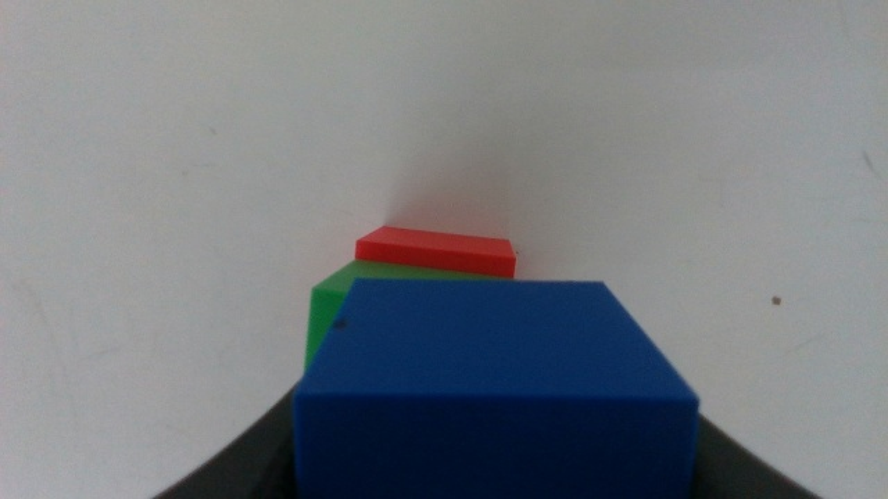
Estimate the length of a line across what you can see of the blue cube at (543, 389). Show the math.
Actual size ≈ 5.6 cm
Endpoints: (297, 389), (690, 389)
Size in pixels = 690 - 297 = 393 px
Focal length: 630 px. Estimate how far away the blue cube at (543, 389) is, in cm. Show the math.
Depth = focal length × actual size / size in pixels = 630 × 5.6 / 393 = 9.0 cm
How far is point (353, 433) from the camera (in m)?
0.084
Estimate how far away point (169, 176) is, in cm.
24.7
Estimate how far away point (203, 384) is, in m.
0.251
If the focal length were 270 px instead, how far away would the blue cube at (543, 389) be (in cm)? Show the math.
Depth = focal length × actual size / size in pixels = 270 × 5.6 / 393 = 3.8 cm
